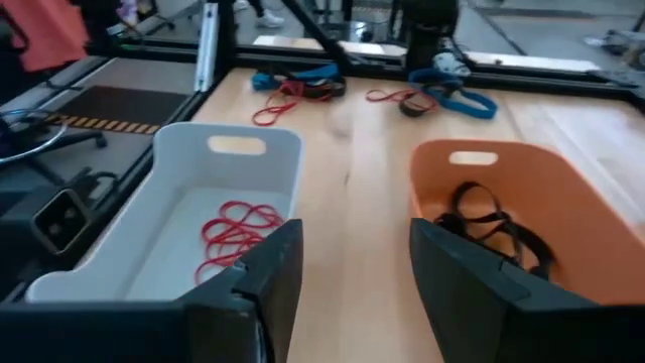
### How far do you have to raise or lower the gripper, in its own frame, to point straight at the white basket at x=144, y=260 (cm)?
It's 10.9 centimetres down.

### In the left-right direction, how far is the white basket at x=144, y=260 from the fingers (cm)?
16.4 centimetres left.

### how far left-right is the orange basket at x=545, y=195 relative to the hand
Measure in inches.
Best guess: 8.0 inches right.

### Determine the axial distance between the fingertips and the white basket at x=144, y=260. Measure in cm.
About 14.5 centimetres.

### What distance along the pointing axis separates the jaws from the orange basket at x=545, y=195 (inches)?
Roughly 7.5 inches ahead of the tips.

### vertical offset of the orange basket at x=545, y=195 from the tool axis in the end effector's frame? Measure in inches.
Go 2.6 inches down.

